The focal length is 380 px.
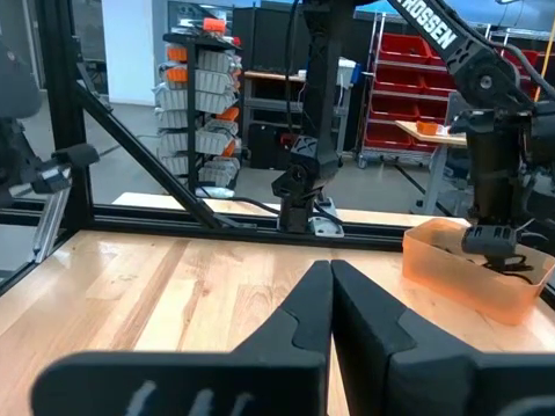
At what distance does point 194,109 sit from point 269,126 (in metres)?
1.333

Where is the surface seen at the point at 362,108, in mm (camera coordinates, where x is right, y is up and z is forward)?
(914, 1074, 4010)

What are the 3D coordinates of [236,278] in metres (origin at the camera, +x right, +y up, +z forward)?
(-0.056, -0.099, 0.526)

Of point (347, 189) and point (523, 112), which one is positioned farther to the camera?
point (347, 189)

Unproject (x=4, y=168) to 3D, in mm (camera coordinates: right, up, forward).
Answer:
(-247, 36, 346)

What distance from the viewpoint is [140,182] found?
3106mm

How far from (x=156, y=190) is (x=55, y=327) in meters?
2.652

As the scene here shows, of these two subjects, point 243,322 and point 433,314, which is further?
point 433,314

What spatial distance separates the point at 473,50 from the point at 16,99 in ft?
1.514

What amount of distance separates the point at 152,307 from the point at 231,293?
0.097 meters

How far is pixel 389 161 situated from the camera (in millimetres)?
4622

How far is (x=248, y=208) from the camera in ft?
2.467

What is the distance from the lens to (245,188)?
3.195 m

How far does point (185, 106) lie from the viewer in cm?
245.5

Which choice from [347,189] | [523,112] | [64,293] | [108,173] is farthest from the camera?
[347,189]

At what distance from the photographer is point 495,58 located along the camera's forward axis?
398mm

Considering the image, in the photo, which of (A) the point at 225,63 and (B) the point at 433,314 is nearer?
(B) the point at 433,314

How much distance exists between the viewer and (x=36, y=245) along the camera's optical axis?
1.782 feet

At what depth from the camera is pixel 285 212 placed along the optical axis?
629mm

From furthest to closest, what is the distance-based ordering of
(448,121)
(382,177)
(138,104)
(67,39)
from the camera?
(138,104)
(382,177)
(448,121)
(67,39)

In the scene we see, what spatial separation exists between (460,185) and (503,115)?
2.873 meters

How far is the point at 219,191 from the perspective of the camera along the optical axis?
2702 mm

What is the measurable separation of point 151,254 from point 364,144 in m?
3.916
